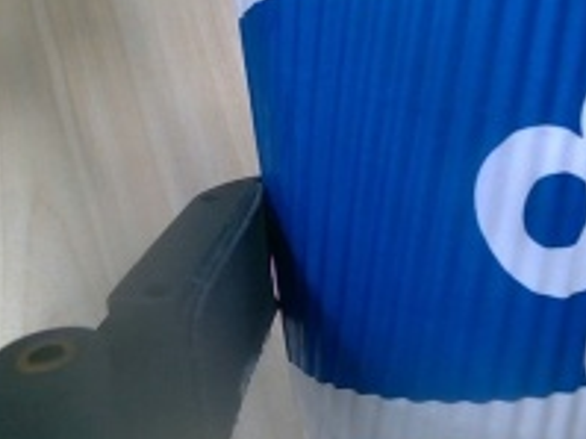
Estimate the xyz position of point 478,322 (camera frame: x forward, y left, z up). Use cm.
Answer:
(6.9, -2.1, -1.1)

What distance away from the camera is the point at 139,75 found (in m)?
0.226

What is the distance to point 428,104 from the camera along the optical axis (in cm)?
6.5

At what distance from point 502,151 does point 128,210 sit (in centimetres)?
15.5

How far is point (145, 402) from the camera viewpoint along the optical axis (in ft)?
0.226

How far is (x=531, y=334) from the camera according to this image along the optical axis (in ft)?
0.227

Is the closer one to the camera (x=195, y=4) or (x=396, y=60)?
(x=396, y=60)

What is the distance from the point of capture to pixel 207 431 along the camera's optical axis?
0.231 feet

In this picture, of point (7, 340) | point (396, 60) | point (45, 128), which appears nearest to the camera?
point (396, 60)

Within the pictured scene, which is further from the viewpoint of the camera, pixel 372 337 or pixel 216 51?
pixel 216 51

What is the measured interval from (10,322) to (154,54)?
0.317 feet

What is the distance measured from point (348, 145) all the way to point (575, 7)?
0.028 meters

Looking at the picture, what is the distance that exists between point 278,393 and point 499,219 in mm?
117

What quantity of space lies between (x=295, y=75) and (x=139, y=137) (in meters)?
0.149

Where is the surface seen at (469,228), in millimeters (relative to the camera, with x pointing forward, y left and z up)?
(67, -19, -1)

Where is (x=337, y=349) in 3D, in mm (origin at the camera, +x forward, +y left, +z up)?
(79, -6, -16)

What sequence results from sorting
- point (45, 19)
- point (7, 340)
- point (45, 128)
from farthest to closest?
1. point (45, 19)
2. point (45, 128)
3. point (7, 340)

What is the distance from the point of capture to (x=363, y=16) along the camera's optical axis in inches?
2.58

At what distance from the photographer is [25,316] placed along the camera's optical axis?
19.3 cm

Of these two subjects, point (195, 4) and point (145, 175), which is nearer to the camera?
point (145, 175)

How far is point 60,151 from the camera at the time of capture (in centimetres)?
21.7

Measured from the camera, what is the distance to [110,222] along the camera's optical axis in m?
0.202
